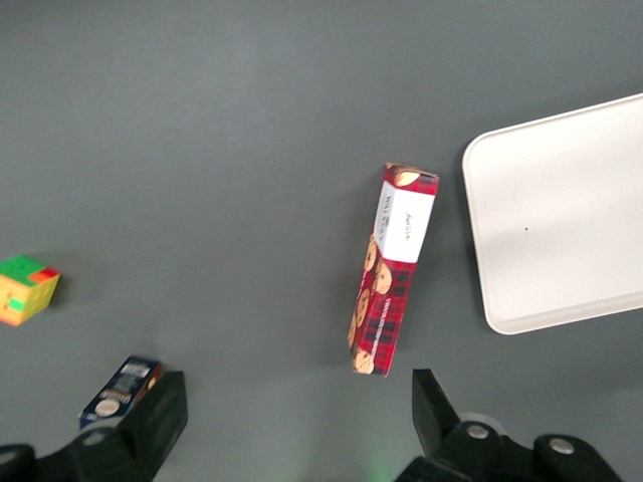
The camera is 18.6 inches above the table.
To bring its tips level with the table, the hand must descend 13.1 inches.
